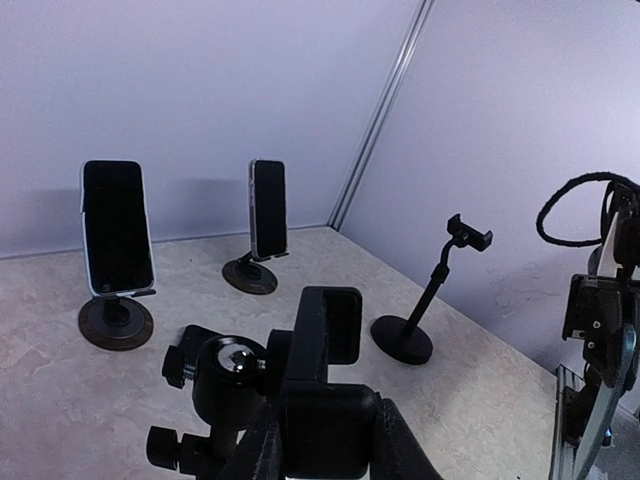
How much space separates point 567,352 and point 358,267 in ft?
1.844

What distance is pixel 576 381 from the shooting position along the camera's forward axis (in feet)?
2.101

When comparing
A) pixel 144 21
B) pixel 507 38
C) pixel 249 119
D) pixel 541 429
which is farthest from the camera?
pixel 507 38

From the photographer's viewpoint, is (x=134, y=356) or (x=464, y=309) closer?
(x=134, y=356)

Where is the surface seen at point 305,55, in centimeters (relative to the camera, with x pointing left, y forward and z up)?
(3.1, 63.1, 36.4)

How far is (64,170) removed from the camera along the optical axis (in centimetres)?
39.7

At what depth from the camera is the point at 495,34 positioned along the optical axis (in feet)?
2.337

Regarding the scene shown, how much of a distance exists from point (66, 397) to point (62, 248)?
11.19 inches

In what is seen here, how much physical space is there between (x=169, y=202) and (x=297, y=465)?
566 millimetres

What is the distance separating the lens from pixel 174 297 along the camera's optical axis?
1.488ft

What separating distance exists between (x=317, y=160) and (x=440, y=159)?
1.022 feet

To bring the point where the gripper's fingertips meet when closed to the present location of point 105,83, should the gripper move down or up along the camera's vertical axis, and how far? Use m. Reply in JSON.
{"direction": "up", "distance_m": 0.264}

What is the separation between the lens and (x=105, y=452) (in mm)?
222

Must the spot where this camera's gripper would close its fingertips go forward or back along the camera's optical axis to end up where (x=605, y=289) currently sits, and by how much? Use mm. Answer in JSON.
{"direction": "forward", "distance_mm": 124}

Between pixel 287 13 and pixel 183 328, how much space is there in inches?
21.46

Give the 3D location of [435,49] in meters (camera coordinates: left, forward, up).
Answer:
(-0.305, 0.816, 0.510)

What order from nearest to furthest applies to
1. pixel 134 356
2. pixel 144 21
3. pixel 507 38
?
pixel 134 356 < pixel 144 21 < pixel 507 38

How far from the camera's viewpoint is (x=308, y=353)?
0.335 ft

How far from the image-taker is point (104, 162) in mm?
326

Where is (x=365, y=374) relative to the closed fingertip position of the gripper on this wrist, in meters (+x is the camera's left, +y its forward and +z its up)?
(-0.059, 0.366, -0.133)

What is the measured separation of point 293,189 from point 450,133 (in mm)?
418

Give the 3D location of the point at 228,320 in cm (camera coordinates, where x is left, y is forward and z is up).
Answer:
(12.5, 45.8, -10.7)

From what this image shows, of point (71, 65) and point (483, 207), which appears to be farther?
point (483, 207)

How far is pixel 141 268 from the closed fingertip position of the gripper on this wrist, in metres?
0.308

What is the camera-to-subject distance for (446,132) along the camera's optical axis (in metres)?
0.829

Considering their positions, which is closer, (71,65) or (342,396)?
(342,396)

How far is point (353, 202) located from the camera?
101.2 centimetres
